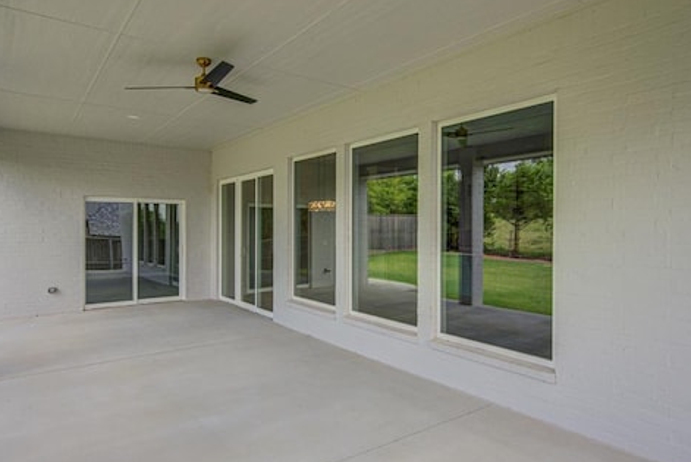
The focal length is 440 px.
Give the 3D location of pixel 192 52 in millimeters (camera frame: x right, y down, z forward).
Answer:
(-1388, -1621, 3860)

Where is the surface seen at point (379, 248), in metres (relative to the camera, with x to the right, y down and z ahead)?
(0.39, 0.21, 5.30)

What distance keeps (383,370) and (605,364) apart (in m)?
2.06

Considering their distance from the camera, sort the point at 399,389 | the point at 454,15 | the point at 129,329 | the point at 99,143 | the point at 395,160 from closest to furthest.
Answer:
the point at 454,15, the point at 399,389, the point at 395,160, the point at 129,329, the point at 99,143

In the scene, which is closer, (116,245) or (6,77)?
(6,77)

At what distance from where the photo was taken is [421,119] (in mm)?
4404

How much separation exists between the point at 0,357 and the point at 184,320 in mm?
2382

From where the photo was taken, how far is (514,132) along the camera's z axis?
156 inches

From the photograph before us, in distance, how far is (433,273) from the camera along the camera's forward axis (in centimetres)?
431

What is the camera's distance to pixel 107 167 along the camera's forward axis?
7.56 m

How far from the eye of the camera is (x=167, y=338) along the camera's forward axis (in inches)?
220

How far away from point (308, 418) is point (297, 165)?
3.92m

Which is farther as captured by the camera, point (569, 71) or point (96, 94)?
point (96, 94)

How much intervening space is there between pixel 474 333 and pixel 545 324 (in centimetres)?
70

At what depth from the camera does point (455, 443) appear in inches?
120

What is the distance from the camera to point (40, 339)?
17.9 feet

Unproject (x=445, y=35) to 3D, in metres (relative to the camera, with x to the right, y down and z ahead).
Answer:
(0.81, -1.62, 3.66)

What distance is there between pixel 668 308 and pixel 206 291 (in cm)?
756

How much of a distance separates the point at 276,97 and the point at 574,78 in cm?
322

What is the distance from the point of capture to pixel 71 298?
23.5 feet

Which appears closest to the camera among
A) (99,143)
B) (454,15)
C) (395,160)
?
(454,15)

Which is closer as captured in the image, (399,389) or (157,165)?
(399,389)

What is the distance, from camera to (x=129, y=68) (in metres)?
4.21
